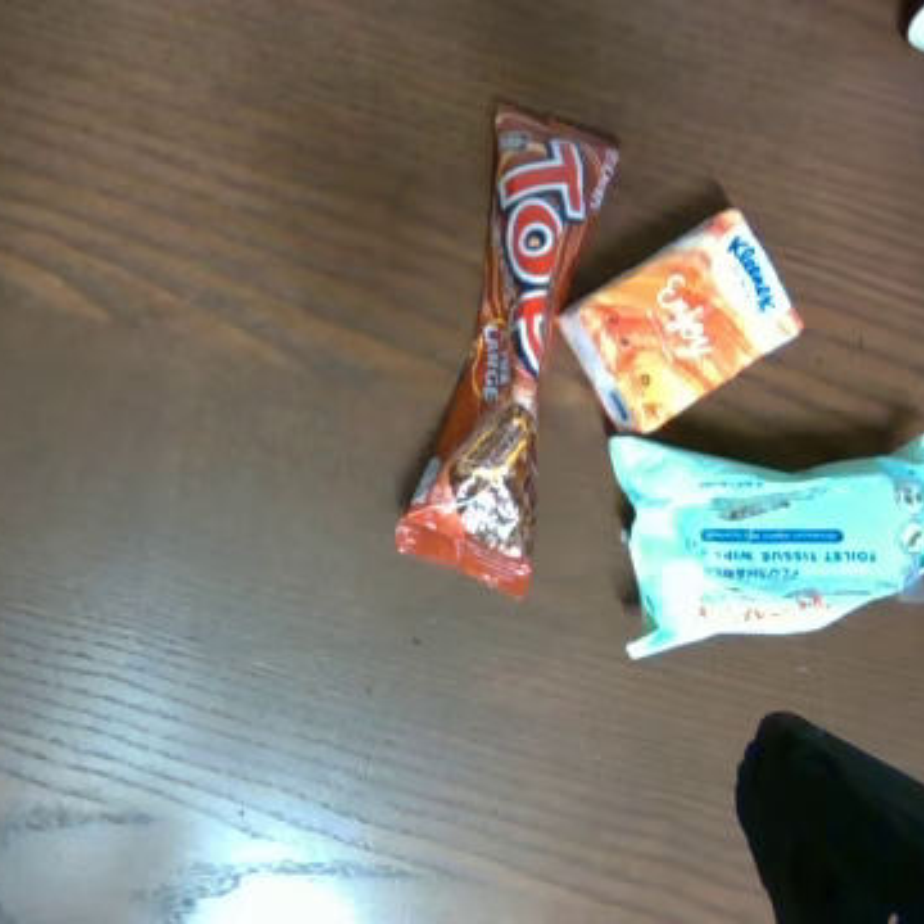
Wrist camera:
Input: Which sits closer to the frame's left border: the red snack bar or the green packet at (771,547)?
A: the red snack bar
B: the green packet
Output: A
Input: If the arm carries something sideways from the red snack bar to the orange packet at (668,332), which direction does it move across the picture, right or left?
A: right
B: left
Output: A
Input: Cropping in from just one edge, from which edge, bottom or top, would the orange packet at (668,332) survive longer than the red snack bar?
A: top
B: bottom
Output: B
Input: Would the green packet at (771,547) sit on the right once the photo is rotated through 180 degrees?
A: yes
B: no
Output: B
Input: A caption banner slides in from one edge of the photo. From which edge, bottom or top, must it come to cover the red snack bar before the orange packet at (668,332)?
A: bottom
B: top
Output: A
